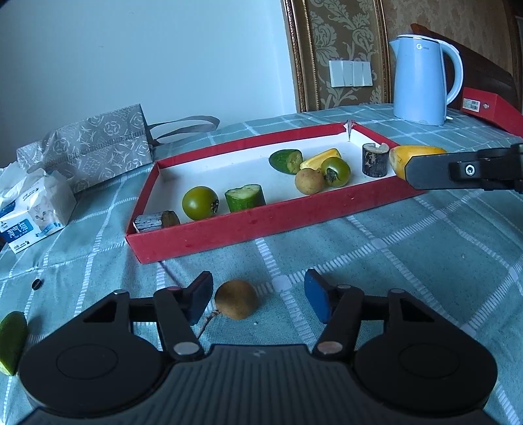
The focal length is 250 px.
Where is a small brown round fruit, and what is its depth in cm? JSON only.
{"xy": [235, 298], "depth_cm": 14.2}
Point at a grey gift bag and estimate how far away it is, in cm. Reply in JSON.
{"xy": [95, 149], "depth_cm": 36.6}
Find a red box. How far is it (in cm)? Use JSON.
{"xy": [227, 229], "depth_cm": 19.1}
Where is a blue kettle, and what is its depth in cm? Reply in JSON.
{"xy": [422, 99], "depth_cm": 44.1}
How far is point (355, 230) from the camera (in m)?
0.203
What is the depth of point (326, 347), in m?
0.061
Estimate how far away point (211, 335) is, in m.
0.140
